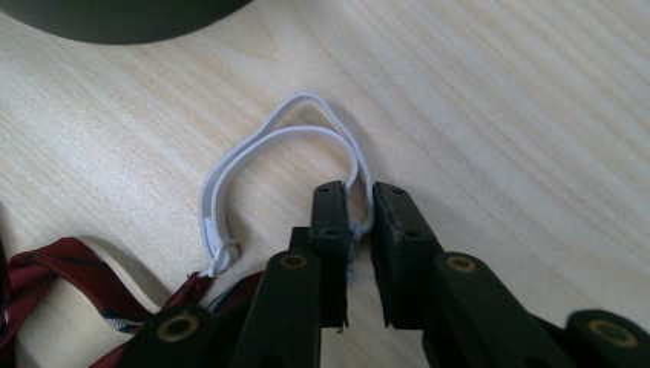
The point at (508, 100) appears at a camera distance of 113 millimetres.
In camera coordinates, the point at (304, 221) has a depth of 112 millimetres.
The camera's distance to the point at (380, 83) comes out to 113 millimetres.
